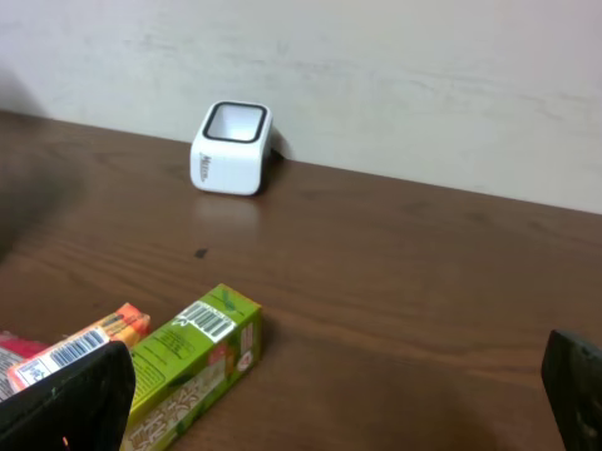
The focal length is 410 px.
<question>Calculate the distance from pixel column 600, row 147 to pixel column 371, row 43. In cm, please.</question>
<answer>31.5 centimetres</answer>
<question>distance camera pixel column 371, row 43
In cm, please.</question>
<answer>50.4 centimetres</answer>
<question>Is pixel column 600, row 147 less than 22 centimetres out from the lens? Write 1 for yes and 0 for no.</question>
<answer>0</answer>
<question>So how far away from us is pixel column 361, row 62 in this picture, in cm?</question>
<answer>51.8 centimetres</answer>
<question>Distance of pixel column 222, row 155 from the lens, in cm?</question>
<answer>48.1 centimetres</answer>
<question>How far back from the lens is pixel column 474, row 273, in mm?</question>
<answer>399 millimetres</answer>
